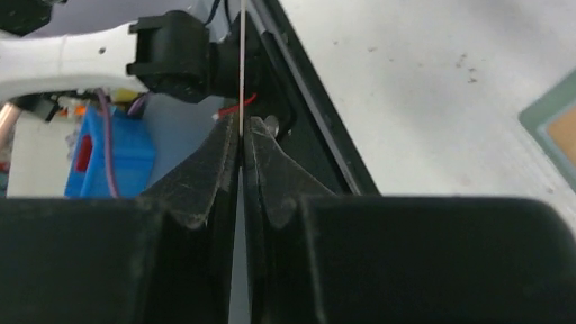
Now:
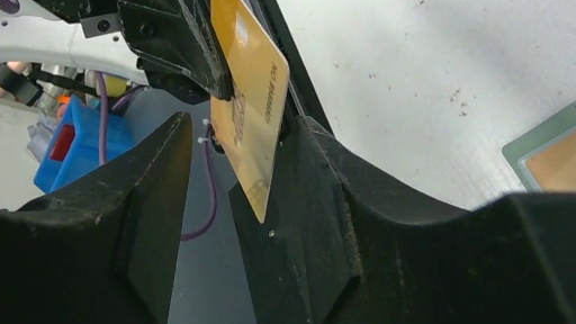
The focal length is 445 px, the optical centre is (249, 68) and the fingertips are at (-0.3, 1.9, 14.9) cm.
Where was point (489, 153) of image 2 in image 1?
[506, 122]
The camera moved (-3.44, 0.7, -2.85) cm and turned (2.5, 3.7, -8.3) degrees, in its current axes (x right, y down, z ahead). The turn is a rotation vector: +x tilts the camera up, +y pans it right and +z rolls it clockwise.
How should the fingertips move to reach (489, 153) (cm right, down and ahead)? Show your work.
Match in image 1: (506, 122)
Lens distortion: small
Without the rotation = (506, 122) rotated by (-2.5, -3.7, 8.3) degrees = (459, 173)
Disparity in x = 459 - 489 = -30 px
Pixels from centre = 459 - 249 = 210 px
Depth = (focal length * move right - pixels from centre * move ahead) / disparity = (445 * (-3.44) - 210 * (-2.85)) / (-30) = (-1530.8 - (-598.5)) / (-30) = -932.3 / (-30) = 31.1 cm
Right of the camera ≈ 17.0 cm
Down from the camera ≈ 6.0 cm
Offset = (right, down, depth) - fingertips = (17.0, 6.0, 31.1) - (-0.3, 1.9, 14.9) = (17.3, 4.1, 16.2) cm
Between the fingers? no
